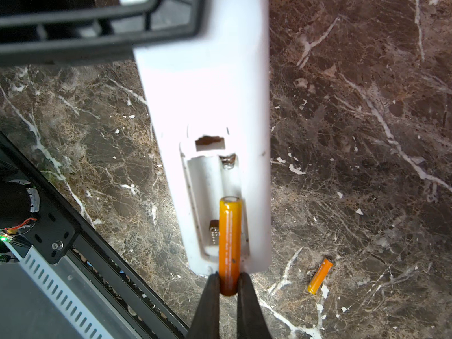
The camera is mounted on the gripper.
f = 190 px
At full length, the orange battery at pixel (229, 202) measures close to 4 cm.
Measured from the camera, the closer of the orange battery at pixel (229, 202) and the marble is the orange battery.
